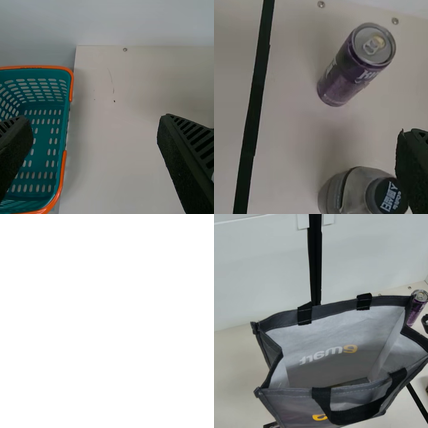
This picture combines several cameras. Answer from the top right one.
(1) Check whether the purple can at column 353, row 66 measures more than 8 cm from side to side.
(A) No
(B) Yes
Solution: A
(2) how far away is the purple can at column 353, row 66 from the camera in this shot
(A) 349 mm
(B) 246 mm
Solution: A
